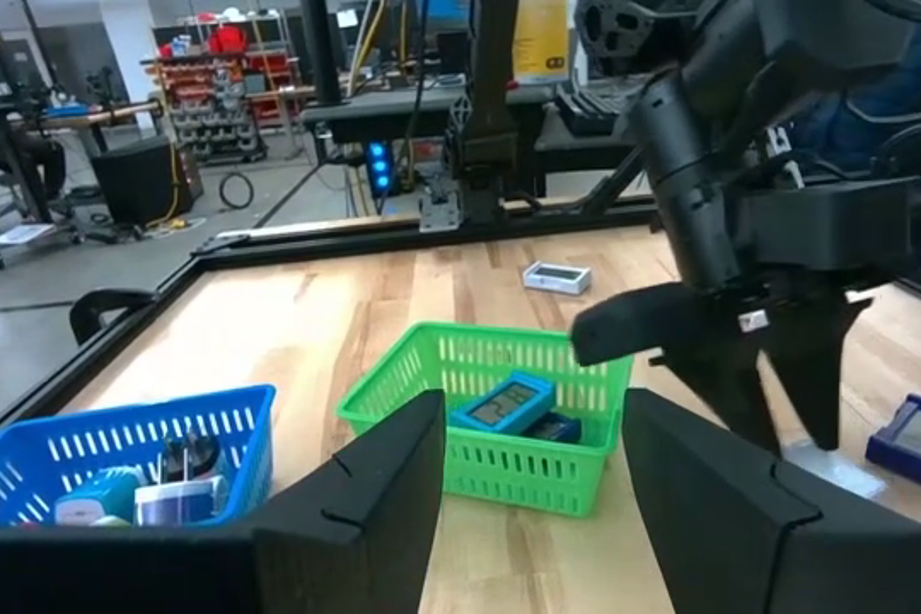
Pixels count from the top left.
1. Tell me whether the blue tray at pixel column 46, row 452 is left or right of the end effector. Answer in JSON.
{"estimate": "left"}
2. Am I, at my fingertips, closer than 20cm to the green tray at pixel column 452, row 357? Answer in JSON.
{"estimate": false}
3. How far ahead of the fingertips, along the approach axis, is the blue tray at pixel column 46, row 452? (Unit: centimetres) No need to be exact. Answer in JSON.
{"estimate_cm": 17}
